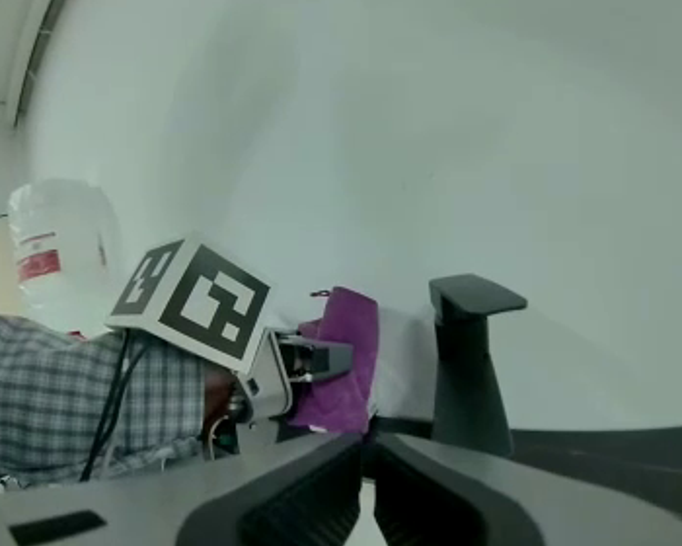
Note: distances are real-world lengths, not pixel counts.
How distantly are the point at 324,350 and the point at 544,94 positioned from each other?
292 millimetres

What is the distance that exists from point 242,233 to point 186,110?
0.258 metres

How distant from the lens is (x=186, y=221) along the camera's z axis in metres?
0.498

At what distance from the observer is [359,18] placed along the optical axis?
0.274m

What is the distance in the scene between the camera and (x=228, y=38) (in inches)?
14.78

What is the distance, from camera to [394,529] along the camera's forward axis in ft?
0.262

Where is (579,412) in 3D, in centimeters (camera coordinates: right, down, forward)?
(24.6, 14.4, 23.1)

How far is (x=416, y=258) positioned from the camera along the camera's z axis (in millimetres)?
296

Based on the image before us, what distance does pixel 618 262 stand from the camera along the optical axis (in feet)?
0.638

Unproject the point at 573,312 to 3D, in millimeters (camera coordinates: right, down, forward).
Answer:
(215, 35, 224)

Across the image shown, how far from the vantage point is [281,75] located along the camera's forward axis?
1.113 feet

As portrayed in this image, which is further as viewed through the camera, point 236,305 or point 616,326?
point 616,326

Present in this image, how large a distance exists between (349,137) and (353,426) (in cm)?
29.8

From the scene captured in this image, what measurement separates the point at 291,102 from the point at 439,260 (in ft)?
0.862

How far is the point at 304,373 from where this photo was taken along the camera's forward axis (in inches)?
8.56

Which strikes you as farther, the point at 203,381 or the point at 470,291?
the point at 470,291

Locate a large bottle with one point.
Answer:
[59, 248]

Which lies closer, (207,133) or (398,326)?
(398,326)
